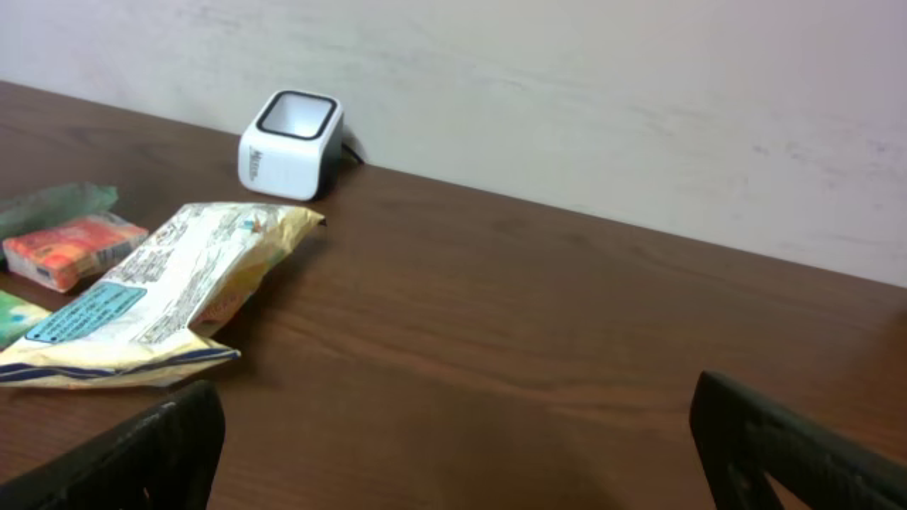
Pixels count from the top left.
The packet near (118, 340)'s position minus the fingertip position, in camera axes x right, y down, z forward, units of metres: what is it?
-0.177, 0.012, 0.149
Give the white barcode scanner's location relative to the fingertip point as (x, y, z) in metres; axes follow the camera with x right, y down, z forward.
-0.166, -0.151, 0.389
